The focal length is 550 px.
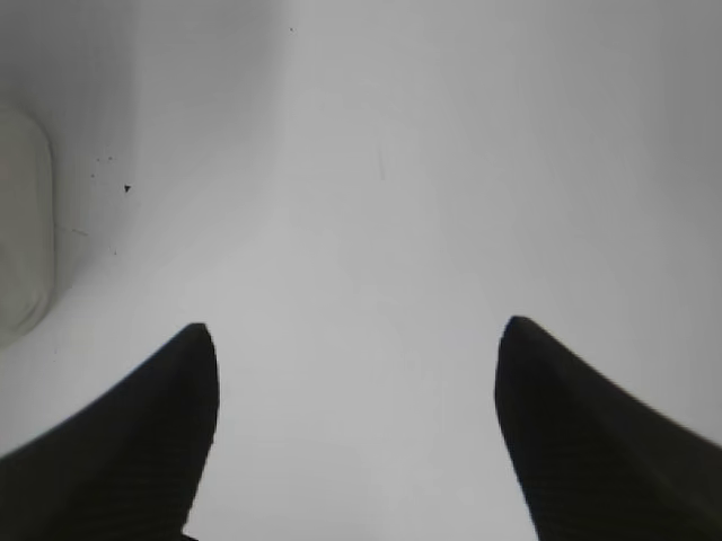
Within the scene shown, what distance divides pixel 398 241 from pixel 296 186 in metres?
0.060

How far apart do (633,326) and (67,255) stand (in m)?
0.292

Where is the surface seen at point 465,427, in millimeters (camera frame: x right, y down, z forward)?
(52, 91, 283)

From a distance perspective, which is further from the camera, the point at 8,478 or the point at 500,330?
the point at 500,330

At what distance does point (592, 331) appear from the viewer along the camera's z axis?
27.8 centimetres

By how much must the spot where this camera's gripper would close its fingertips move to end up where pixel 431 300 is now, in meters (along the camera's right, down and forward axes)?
(0.036, 0.000, 0.161)

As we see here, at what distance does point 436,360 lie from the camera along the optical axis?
0.283 meters

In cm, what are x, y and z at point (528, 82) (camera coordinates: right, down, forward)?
(8.2, -8.3, 27.6)

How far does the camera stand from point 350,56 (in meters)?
0.280

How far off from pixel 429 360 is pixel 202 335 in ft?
0.619

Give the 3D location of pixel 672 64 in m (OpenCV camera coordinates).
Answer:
(0.150, -0.090, 0.271)

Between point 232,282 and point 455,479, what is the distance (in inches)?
5.99

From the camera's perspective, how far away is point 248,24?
283 millimetres

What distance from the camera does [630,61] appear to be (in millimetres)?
272

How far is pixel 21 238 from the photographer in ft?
0.871

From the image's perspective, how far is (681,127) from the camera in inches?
10.72

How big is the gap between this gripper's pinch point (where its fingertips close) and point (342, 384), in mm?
171

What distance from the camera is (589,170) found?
0.275 metres

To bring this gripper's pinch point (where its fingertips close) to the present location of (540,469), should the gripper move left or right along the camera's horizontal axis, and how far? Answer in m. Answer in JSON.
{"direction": "right", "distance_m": 0.033}

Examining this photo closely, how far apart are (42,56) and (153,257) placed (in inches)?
4.68

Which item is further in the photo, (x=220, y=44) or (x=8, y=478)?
(x=220, y=44)

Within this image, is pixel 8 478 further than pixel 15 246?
No

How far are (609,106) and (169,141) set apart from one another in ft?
0.728

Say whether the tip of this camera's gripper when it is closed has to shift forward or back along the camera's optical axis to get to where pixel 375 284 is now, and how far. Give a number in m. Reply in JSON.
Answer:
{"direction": "forward", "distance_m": 0.162}

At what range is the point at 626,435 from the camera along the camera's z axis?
0.076 meters
